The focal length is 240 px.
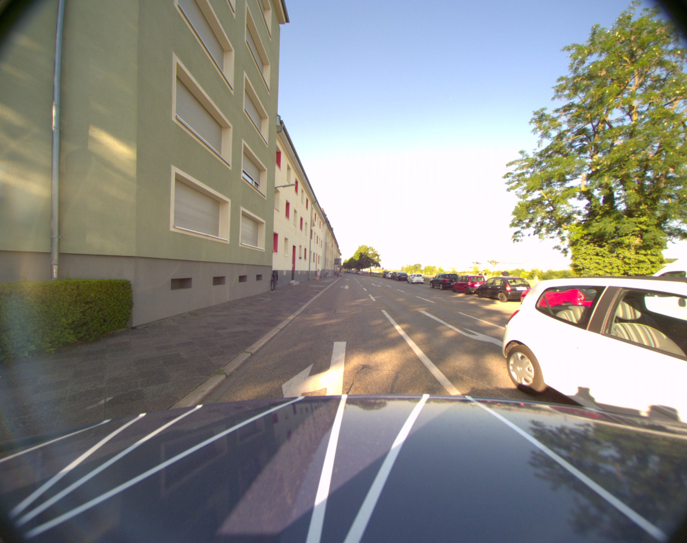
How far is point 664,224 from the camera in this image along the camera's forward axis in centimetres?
1378

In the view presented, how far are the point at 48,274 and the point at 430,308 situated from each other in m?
11.5

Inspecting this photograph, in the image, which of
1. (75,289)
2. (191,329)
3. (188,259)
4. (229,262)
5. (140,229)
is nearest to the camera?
(75,289)

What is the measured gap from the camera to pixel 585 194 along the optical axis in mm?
13913

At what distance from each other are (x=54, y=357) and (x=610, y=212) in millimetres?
23314

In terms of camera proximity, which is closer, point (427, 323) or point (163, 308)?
point (163, 308)

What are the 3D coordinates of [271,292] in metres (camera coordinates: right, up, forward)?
(-4.57, -1.14, 15.05)

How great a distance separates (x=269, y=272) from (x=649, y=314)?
47.2 feet

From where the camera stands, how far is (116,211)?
5092mm

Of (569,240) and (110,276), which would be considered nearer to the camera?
(110,276)

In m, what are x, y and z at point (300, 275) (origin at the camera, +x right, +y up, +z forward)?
(-4.65, -0.11, 25.09)

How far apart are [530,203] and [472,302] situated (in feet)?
26.3

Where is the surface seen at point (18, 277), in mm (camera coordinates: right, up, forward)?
(-5983, -54, 4428)

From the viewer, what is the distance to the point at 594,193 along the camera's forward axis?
13.9m

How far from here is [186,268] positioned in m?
7.15

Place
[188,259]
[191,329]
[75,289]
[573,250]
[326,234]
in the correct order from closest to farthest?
1. [75,289]
2. [191,329]
3. [188,259]
4. [573,250]
5. [326,234]

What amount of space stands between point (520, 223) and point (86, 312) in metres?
22.1

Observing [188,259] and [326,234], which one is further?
[326,234]

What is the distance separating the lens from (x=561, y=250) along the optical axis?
61.4ft

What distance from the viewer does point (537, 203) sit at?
16.5 m

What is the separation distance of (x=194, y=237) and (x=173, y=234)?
84 cm

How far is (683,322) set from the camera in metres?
1.72

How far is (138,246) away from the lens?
546 centimetres
